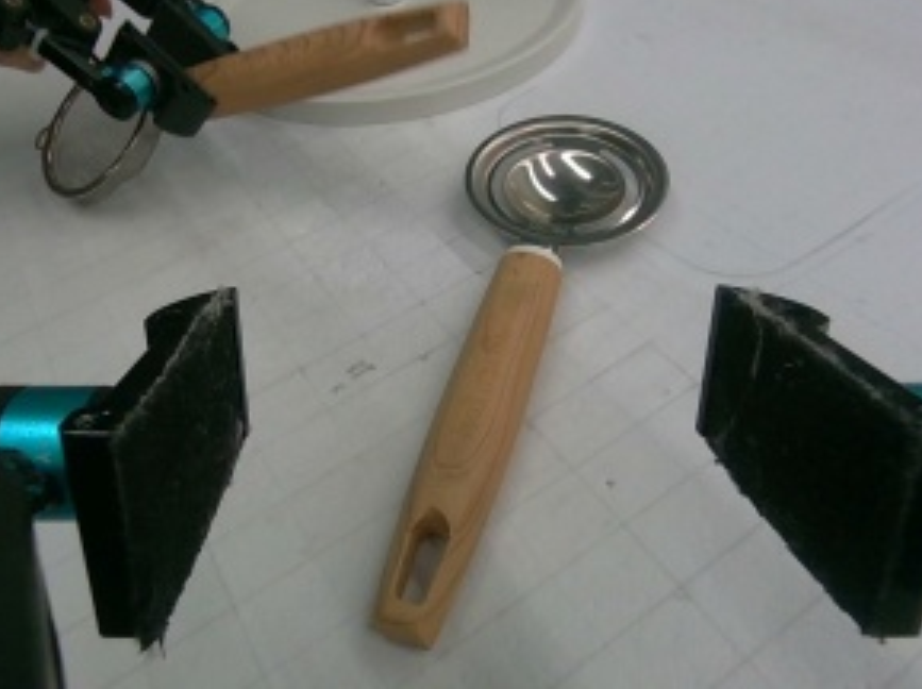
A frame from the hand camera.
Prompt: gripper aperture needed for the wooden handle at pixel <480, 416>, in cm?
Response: Close to 2.1 centimeters.

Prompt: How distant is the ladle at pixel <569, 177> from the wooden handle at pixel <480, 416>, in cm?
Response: Roughly 11.2 centimeters in a straight line.

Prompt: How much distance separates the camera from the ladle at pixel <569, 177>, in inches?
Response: 10.0 inches from the camera.

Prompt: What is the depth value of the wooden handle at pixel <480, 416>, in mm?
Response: Estimated at 183 millimeters.

